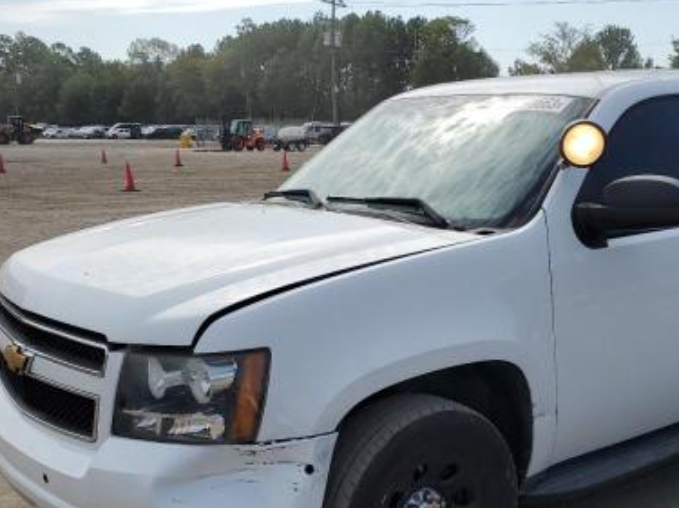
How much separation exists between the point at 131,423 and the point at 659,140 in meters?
2.34

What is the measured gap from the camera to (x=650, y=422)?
11.9ft

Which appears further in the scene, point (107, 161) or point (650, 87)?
point (107, 161)

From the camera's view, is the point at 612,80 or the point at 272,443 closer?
the point at 272,443

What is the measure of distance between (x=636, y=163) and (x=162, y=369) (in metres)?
2.02

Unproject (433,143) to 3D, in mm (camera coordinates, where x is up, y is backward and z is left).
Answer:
(448, -3827, -386)

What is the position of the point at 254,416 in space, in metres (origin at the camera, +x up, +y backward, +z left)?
(-0.45, -2.60, 0.23)

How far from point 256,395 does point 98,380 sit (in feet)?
1.60

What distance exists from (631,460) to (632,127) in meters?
1.30

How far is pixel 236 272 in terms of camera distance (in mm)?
2890

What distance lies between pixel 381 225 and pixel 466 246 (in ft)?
1.38

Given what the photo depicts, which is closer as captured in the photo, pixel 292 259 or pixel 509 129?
pixel 292 259

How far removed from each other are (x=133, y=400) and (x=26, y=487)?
2.12ft

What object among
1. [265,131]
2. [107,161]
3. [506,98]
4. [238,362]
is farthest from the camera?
[265,131]

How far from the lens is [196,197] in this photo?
66.2 ft

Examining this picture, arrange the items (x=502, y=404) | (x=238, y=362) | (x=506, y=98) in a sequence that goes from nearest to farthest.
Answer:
1. (x=238, y=362)
2. (x=502, y=404)
3. (x=506, y=98)

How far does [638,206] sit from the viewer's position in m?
3.14

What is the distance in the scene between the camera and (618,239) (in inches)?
134

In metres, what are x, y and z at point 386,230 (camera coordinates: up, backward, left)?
(0.08, -3.26, -0.17)

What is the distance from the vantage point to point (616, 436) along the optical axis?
11.6 ft

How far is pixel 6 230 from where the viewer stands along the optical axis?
46.6 ft

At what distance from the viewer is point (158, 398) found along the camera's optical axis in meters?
2.65

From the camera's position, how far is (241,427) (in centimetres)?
260
